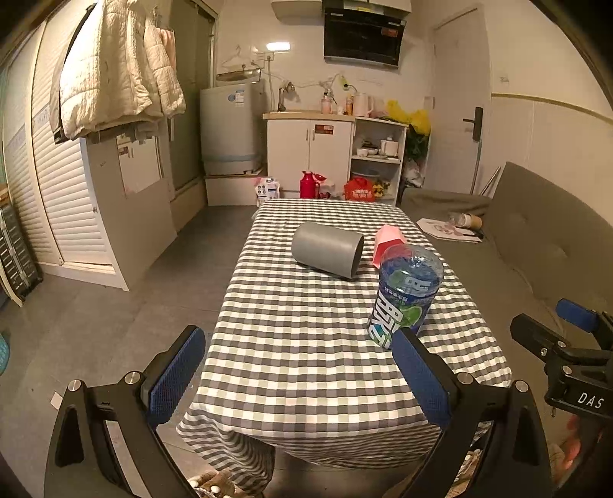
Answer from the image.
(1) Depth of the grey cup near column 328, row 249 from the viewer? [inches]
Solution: Measured from the camera, the grey cup near column 328, row 249 is 13.4 inches away.
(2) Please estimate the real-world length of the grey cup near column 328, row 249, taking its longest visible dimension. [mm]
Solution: From one end to the other, the grey cup near column 328, row 249 is roughly 116 millimeters.
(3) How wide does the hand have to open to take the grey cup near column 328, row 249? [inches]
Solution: To grasp the grey cup near column 328, row 249, the gripper must open about 2.8 inches.
